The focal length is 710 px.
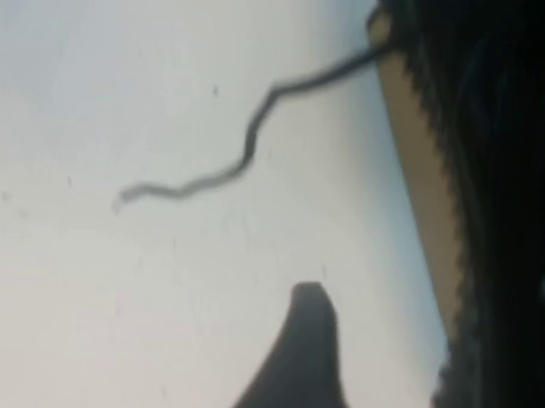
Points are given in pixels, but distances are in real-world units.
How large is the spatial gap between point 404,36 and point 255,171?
111mm

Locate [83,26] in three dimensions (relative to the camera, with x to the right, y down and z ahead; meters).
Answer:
(-0.101, -0.095, 0.381)

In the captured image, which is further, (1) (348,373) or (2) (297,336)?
(1) (348,373)

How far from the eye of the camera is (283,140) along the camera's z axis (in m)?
0.413

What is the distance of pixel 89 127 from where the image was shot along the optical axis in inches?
14.66

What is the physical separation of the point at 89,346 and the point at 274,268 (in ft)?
0.354

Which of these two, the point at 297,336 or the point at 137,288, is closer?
the point at 297,336

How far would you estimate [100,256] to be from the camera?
0.363 m

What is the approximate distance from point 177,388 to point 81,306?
0.213ft

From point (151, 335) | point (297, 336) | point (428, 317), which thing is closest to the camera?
point (297, 336)

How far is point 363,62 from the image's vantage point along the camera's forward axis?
0.442 m

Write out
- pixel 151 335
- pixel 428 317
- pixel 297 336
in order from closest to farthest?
1. pixel 297 336
2. pixel 151 335
3. pixel 428 317

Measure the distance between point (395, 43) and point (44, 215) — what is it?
21.4cm

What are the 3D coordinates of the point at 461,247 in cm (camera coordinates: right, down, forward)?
(10.0, 2.3, 38.4)

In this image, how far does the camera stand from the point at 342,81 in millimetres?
435

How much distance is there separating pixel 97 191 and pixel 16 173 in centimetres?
4.1

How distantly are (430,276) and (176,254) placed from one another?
15.5 cm

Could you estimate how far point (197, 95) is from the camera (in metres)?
0.398

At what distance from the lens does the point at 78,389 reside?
1.143 ft

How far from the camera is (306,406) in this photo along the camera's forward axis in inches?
3.27

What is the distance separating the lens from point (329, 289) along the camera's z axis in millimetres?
408

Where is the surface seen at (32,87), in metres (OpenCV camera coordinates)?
(-0.123, -0.060, 0.366)
